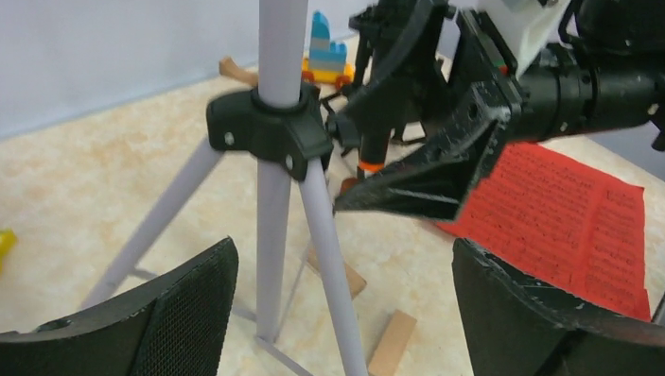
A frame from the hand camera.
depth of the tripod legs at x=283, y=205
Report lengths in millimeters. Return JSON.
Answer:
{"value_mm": 228}
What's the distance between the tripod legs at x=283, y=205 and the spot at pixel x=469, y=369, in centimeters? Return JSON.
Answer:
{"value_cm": 29.6}
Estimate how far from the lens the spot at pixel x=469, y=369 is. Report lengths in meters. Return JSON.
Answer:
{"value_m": 0.401}
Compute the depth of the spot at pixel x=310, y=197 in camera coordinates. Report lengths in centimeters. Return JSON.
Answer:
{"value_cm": 19.5}
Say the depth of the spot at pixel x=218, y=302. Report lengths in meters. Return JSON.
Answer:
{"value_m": 0.124}
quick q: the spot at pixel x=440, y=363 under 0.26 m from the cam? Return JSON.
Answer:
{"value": false}
